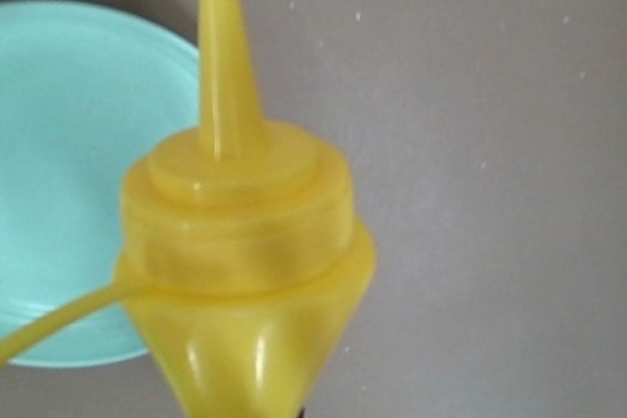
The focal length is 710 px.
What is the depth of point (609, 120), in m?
0.408
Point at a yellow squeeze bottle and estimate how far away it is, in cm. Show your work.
Position in the image: (246, 240)
Opposite edges: (138, 328), (371, 244)
Size in the image = sqrt((371 - 138)**2 + (328 - 244)**2) = 248 px
Actual size ~ 4.2 cm
Depth = focal length * actual size / size in the image = 710 * 4.2 / 248 = 12.0 cm
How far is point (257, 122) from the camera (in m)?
0.124
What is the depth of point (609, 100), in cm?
40.1
